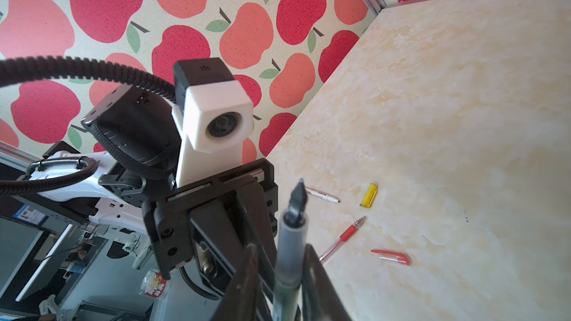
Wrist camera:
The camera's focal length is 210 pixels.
sideways move to the white pen ... Right 9.0cm
the white pen distance from lens ... 44.9cm
